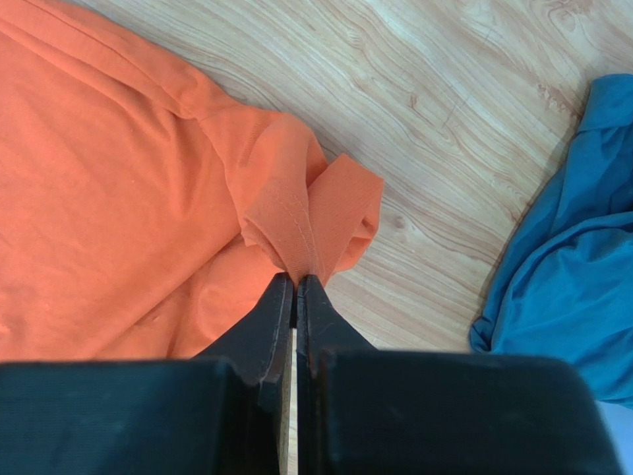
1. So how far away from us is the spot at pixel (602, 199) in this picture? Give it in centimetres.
31.8 cm
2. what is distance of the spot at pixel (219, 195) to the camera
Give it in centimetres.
26.8 cm
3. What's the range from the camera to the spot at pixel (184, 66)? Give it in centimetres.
24.2 cm
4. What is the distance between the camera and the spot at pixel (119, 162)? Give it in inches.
9.9 in
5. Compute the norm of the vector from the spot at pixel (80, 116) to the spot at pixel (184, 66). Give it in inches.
2.7 in
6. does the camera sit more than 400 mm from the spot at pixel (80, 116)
no
